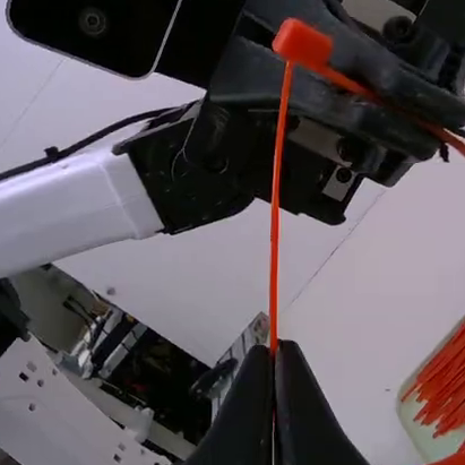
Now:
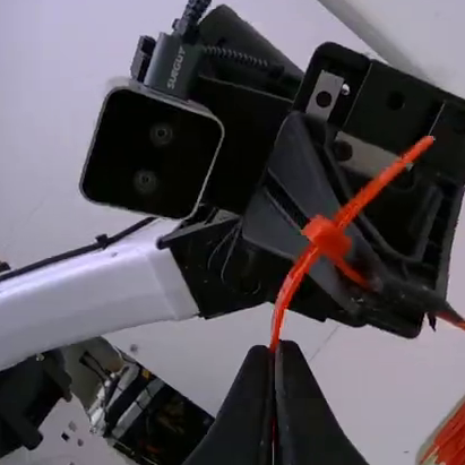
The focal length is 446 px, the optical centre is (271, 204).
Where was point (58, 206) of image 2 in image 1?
[22, 143]
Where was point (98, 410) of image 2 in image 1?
[85, 351]
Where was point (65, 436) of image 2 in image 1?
[23, 376]
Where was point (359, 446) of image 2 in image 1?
[340, 384]
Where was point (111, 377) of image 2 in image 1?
[97, 320]
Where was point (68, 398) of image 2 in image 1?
[26, 338]
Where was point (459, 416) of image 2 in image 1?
[444, 354]
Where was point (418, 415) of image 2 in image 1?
[401, 353]
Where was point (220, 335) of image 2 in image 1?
[200, 277]
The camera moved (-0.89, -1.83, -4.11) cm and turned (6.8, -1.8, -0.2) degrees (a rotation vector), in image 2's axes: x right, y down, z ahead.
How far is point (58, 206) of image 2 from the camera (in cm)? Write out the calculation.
Match in image 1: (22, 143)
Lens distortion: small
With the camera's turn undone = (22, 143) rotated by (-6.8, 1.8, 0.2) degrees = (42, 196)
Parallax in x = 42 - 58 = -16 px
Pixels from centre = 42 - 271 = -229 px
Depth = (focal length × move right - pixels from centre × move ahead) / parallax = (446 × (-0.89) - (-229) × (-4.11)) / (-16) = (-396.94 - 941.19) / (-16) = -1338.13 / (-16) = 83.6 cm
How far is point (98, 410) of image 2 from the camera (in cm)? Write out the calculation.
Match in image 1: (85, 351)
Lens distortion: small
With the camera's turn undone = (85, 351) rotated by (-6.8, 1.8, 0.2) degrees = (92, 409)
Parallax in x = 92 - 98 = -6 px, too small to triangulate
Estimated depth ≈ 176.7 cm
